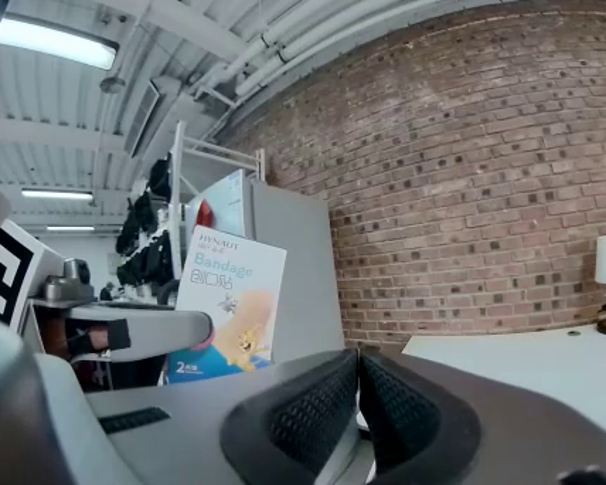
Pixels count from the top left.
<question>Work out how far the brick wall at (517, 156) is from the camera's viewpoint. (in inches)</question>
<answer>~22.5 inches</answer>
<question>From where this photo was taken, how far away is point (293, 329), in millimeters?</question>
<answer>~837 millimeters</answer>
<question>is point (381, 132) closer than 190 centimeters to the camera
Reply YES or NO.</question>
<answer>YES</answer>
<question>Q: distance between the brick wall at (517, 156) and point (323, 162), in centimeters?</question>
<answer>~101.8 centimeters</answer>
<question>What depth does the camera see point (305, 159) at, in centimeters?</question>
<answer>~133.1 centimeters</answer>
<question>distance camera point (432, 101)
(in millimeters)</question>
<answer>~803 millimeters</answer>
